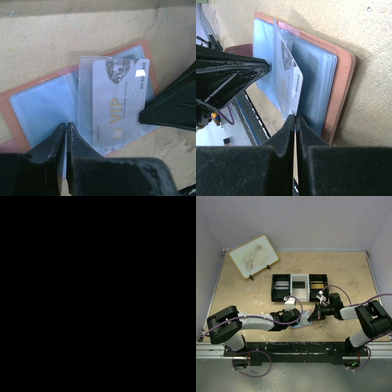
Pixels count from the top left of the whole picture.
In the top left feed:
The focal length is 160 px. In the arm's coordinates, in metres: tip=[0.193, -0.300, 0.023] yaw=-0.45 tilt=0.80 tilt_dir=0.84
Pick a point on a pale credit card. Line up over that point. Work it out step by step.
Pale credit card: at (120, 98)
Going straight down, the gripper lands at: (64, 123)
Offset right in the picture: about 0.051 m
Offset up in the picture: about 0.026 m
Picture right, in the arm's axes = (cos(yaw), sin(yaw)) = (cos(-0.45), sin(-0.45)) = (0.900, -0.435)
Picture up, in the arm's axes = (-sin(yaw), cos(yaw)) = (0.435, 0.900)
Move = offset right * picture right + offset up * picture up = 0.051 * (0.900, -0.435) + 0.026 * (0.435, 0.900) = (0.057, 0.001) m
New position = tip + move = (0.193, -0.300) + (0.057, 0.001) = (0.250, -0.299) m
Length of the move = sqrt(0.057^2 + 0.001^2) = 0.057 m
Lined up already (within 0.02 m)? 0.057 >= 0.02, so no
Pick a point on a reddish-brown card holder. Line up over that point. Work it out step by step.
Reddish-brown card holder: at (4, 105)
Going straight down, the gripper lands at: (64, 123)
Offset right in the picture: about -0.054 m
Offset up in the picture: about 0.020 m
Picture right, in the arm's axes = (cos(yaw), sin(yaw)) = (cos(-0.45), sin(-0.45)) = (0.900, -0.435)
Picture up, in the arm's axes = (-sin(yaw), cos(yaw)) = (0.435, 0.900)
Move = offset right * picture right + offset up * picture up = -0.054 * (0.900, -0.435) + 0.020 * (0.435, 0.900) = (-0.040, 0.041) m
New position = tip + move = (0.193, -0.300) + (-0.040, 0.041) = (0.153, -0.259) m
Length of the move = sqrt((-0.040)^2 + 0.041^2) = 0.057 m
Lined up already (within 0.02 m)? 0.057 >= 0.02, so no
